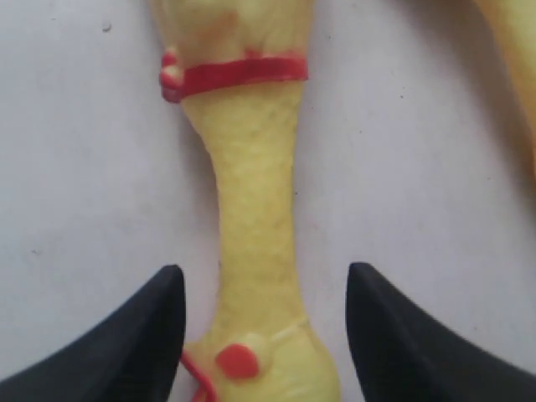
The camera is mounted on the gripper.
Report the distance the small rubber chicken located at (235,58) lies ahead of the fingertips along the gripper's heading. That'd be 17mm.
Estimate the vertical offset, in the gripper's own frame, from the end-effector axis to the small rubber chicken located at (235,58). You need 64mm up.
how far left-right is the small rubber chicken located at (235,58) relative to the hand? Around 8mm to the left.
